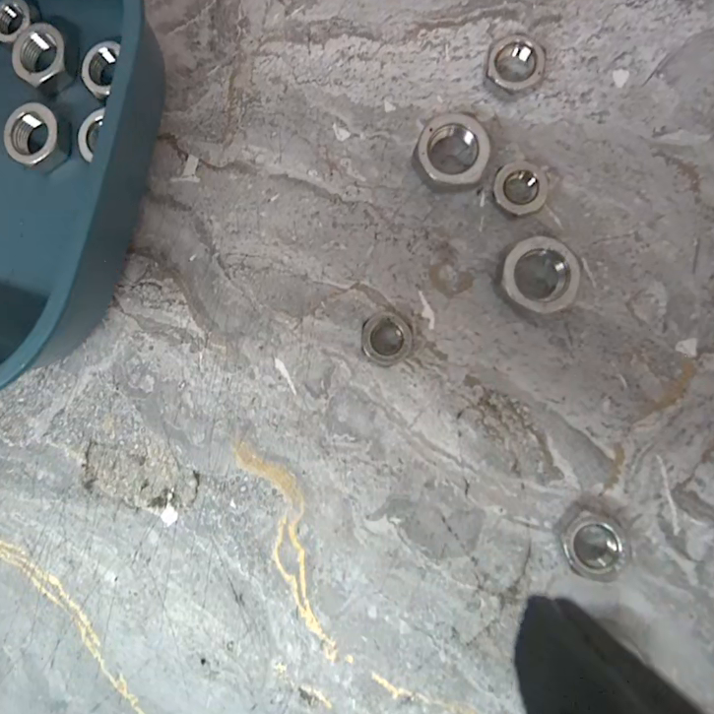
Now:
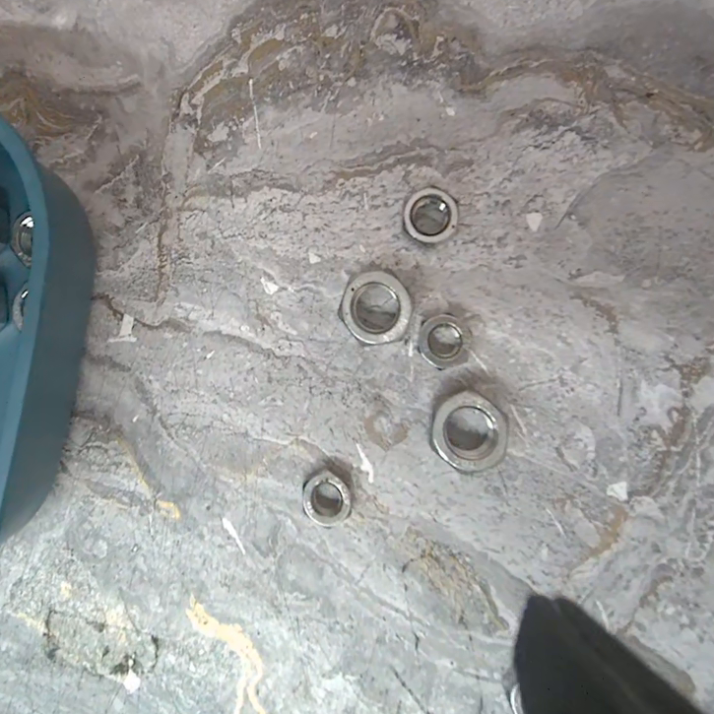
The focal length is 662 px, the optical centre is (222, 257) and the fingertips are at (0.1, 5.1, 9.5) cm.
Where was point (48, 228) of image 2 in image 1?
[134, 49]
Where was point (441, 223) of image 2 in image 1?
[526, 71]
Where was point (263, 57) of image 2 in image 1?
out of view
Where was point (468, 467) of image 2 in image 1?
[534, 316]
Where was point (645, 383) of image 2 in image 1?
out of view
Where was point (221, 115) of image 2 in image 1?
out of view
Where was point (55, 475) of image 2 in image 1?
[106, 309]
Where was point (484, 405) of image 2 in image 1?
[558, 247]
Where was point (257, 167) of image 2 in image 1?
[337, 15]
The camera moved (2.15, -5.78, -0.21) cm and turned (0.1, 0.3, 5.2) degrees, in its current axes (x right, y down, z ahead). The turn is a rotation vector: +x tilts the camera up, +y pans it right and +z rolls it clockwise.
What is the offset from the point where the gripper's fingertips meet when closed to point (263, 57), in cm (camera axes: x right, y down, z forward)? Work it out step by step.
Same point in image 1: out of view, so can't triangulate
Depth ≈ 26.2 cm
Right of the camera ≈ 1.6 cm
Down from the camera ≈ -7.4 cm
Offset = (right, down, depth) − fingertips = (1.6, -7.4, 26.2) − (0.1, 5.1, 9.5) = (1.5, -12.5, 16.7) cm
Between the fingers? no
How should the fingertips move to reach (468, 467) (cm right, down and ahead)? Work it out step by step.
Same point in image 1: (534, 316)
Lens distortion: small
With the camera's turn undone = (534, 316) rotated by (-0.1, -0.3, -5.2) degrees = (534, 289)
Shift in y = 289 − 467 = -178 px
Pixels from centre = 289 − 257 = 32 px
Depth = (focal length × move down − pixels from centre × move ahead) / shift = (662 × (-5.78) − 32 × (-0.21)) / (-178) = (-3826.36 − (-6.72)) / (-178) = -3819.64 / (-178) = 21.5 cm
Right of the camera ≈ 8.0 cm
Down from the camera ≈ 6.4 cm
Offset = (right, down, depth) − fingertips = (8.0, 6.4, 21.5) − (0.1, 5.1, 9.5) = (7.9, 1.3, 12.0) cm
Between the fingers? no
